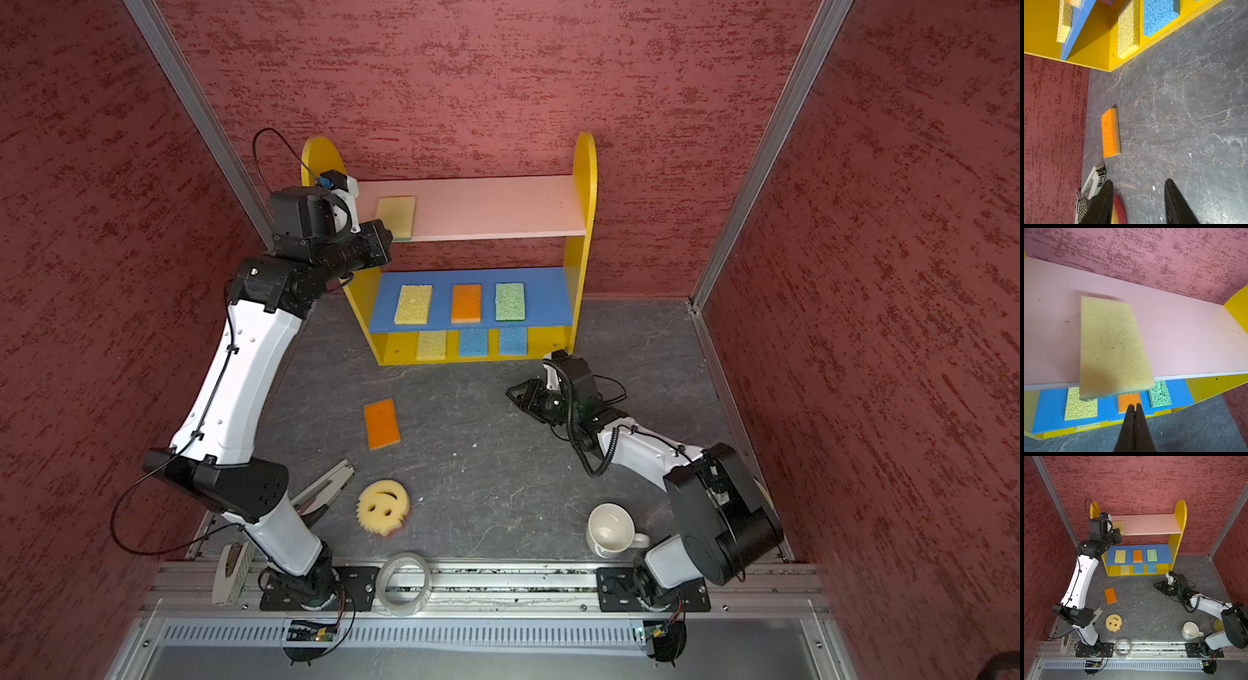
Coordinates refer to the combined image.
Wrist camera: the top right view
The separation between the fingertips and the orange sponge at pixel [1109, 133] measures 12.2 inches.
